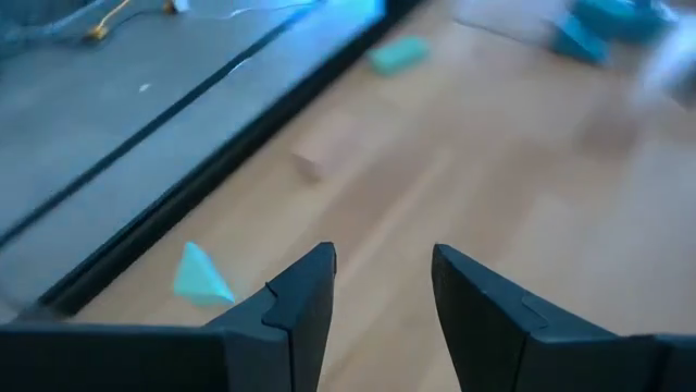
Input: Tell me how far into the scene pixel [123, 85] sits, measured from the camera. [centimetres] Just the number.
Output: 158.5
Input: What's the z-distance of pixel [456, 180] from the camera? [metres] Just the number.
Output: 0.307
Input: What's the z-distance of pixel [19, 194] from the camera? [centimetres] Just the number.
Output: 128.0
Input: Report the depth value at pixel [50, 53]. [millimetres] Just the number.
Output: 1775
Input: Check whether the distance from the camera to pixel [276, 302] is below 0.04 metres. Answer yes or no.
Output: No.
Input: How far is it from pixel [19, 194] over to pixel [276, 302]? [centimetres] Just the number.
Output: 171.0
